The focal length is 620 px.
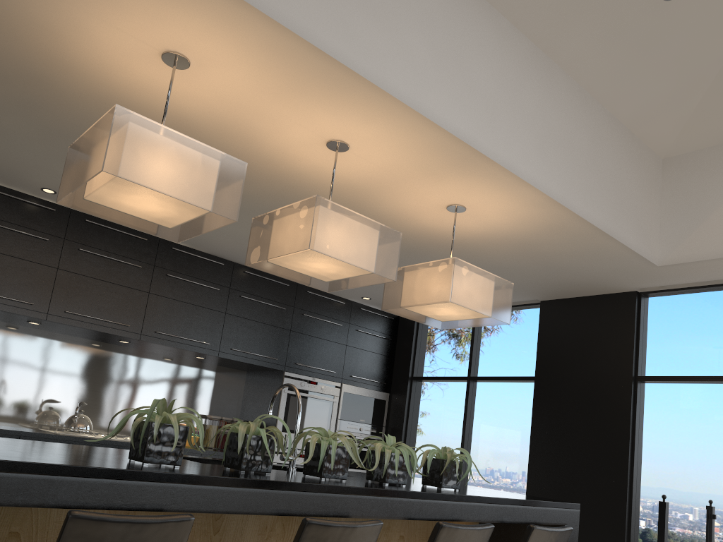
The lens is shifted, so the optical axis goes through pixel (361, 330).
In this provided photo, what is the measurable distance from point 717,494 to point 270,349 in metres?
3.80

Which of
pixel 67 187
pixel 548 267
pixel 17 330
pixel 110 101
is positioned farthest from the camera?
pixel 17 330

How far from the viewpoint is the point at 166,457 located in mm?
2187

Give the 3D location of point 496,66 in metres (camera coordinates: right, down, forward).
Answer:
(0.70, -1.38, 3.25)

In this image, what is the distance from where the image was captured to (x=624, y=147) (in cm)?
416

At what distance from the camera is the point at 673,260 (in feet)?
14.2

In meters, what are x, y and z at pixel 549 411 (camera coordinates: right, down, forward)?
(1.62, 0.69, 5.37)

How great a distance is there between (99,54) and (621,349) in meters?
4.19

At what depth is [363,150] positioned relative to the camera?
10.7 feet

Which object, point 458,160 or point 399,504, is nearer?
point 399,504

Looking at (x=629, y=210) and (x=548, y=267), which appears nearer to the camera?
(x=629, y=210)

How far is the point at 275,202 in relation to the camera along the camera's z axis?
4.14 m

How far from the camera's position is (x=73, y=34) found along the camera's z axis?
2.57 metres

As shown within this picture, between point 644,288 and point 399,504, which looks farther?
point 644,288

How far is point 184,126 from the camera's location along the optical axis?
325cm

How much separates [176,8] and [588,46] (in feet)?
7.74

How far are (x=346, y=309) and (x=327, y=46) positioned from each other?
13.6 feet

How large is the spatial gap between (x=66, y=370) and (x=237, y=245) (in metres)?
1.83

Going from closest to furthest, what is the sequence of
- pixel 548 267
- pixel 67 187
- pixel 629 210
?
pixel 67 187
pixel 629 210
pixel 548 267

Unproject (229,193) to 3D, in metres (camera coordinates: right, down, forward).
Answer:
(-0.52, -0.55, 2.48)

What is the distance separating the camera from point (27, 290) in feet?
14.9

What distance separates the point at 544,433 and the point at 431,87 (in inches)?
135

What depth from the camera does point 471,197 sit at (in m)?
3.67
